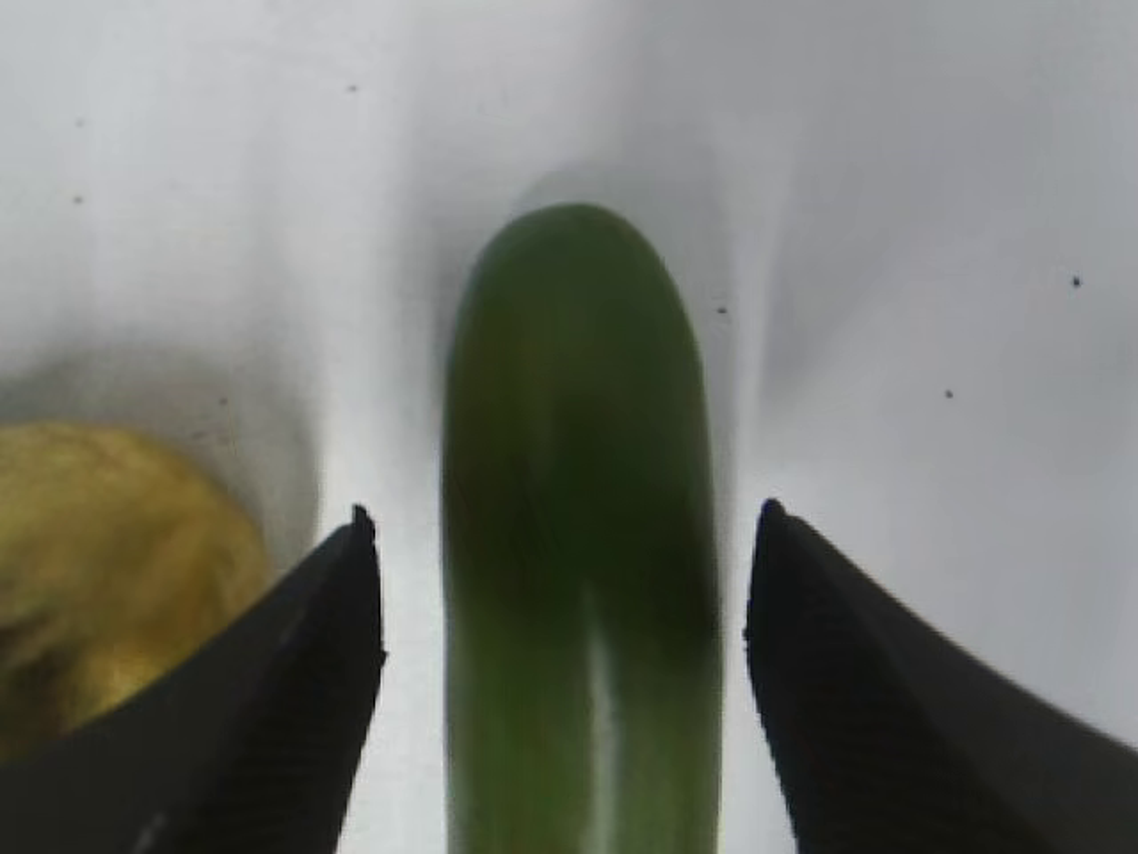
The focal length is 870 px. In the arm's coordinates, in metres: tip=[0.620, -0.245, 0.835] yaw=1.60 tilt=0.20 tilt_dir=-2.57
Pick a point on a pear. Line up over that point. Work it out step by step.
Pear: pixel (107, 554)
Going straight down, the gripper lands at: (564, 577)
Gap right in the image ≈ -0.064 m
Gap up in the image ≈ 0.002 m
Image right, in the arm's axes = (cos(yaw), sin(yaw)) = (cos(1.60), sin(1.60)) = (-0.029, 1.000)
Image up, in the arm's axes = (-sin(yaw), cos(yaw)) = (-1.000, -0.029)
Move = gap right × image right + gap up × image up = -0.064 × (-0.029, 1.000) + 0.002 × (-1.000, -0.029) = (0.000, -0.064) m
Goal = tip + move = (0.620, -0.245) + (0.000, -0.064) = (0.620, -0.309) m
Length of the move = √(0.000² + (-0.064)²) = 0.064 m
Lined up before moving (within 0.02 m)? 0.064 ≥ 0.02, so no
